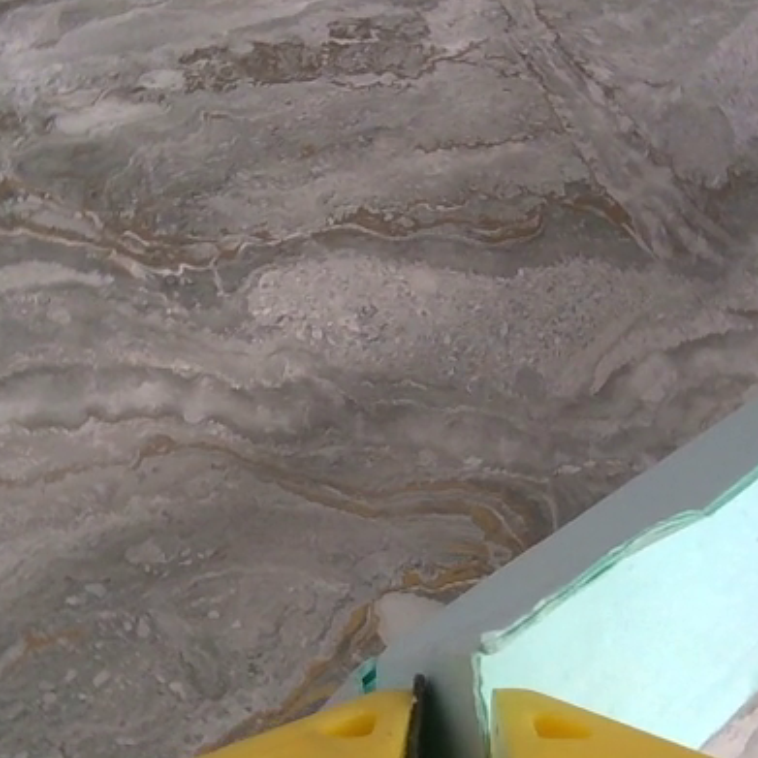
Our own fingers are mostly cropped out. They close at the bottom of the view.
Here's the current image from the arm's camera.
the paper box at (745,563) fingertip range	0.065 metres
